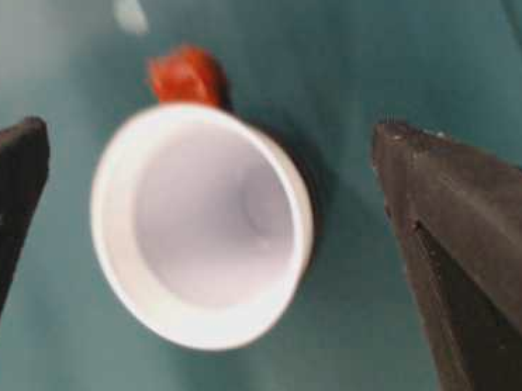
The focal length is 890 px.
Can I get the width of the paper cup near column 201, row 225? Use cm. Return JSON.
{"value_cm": 8.3}

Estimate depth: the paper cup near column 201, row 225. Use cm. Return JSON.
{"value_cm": 35.6}

